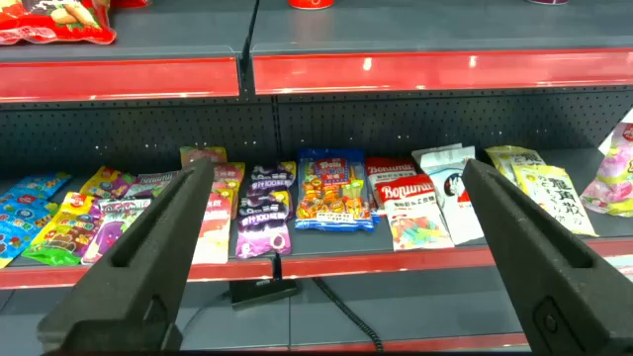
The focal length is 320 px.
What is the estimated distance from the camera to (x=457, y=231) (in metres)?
0.664

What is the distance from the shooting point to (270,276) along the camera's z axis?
0.639 meters

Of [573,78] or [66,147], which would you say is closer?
[573,78]

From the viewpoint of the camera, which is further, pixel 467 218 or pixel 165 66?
pixel 467 218

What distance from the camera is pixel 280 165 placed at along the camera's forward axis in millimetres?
777

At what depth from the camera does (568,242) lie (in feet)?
0.277

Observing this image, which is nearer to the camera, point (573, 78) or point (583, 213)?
point (573, 78)

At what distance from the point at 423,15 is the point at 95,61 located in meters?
0.393

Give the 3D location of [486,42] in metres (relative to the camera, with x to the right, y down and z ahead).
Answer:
(0.187, -0.158, 0.357)

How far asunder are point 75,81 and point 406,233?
0.578 m

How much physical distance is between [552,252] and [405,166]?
2.303 ft

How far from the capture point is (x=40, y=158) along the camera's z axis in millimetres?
778

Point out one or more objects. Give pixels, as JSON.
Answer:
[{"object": "cable", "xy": [344, 308]}]

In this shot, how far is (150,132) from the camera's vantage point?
0.748m

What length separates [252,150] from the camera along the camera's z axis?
805 millimetres

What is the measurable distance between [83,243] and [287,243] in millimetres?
432

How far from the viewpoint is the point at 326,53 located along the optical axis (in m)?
0.336

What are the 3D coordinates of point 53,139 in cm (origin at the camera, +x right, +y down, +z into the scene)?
(-60.8, -10.3, 74.4)
